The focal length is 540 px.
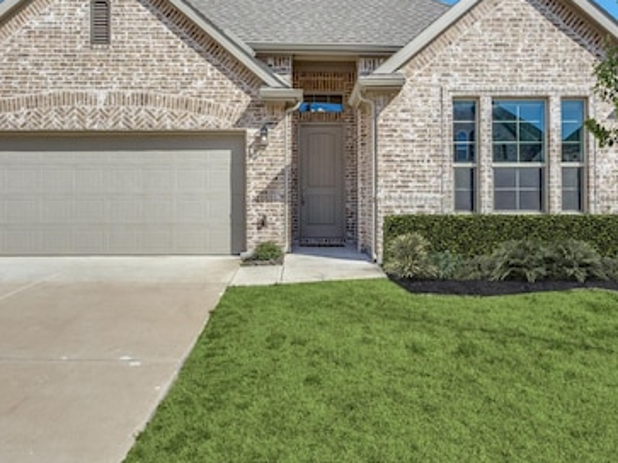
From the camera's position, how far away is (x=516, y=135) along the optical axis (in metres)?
10.6

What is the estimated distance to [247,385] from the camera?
4351 millimetres

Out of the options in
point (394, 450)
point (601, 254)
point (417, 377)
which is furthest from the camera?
point (601, 254)

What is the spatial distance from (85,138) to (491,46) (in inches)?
343

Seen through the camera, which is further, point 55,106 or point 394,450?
point 55,106

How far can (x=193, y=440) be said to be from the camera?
3464 mm

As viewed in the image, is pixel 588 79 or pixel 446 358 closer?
pixel 446 358

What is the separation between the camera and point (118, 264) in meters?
10.6

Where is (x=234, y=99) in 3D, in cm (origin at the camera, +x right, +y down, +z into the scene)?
(-160, -283, 1126)

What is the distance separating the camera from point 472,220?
31.6ft

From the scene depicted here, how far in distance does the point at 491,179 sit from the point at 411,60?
281 centimetres

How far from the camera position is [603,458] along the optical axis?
10.6 feet

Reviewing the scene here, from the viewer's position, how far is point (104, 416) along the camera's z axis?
3.89 meters

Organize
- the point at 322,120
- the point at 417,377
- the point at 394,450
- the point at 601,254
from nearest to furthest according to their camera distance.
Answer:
the point at 394,450 < the point at 417,377 < the point at 601,254 < the point at 322,120

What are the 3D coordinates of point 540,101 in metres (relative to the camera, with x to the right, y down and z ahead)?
(4.60, -2.61, 10.52)

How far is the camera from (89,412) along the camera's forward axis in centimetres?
395

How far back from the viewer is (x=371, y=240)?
10.9 m

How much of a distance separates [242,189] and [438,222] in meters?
4.34

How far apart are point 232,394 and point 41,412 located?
1.35 m

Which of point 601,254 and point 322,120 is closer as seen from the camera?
point 601,254

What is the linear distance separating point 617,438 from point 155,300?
18.6 ft

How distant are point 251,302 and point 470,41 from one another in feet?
22.5

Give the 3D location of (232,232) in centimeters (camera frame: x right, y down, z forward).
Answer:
(-167, -1, 1177)
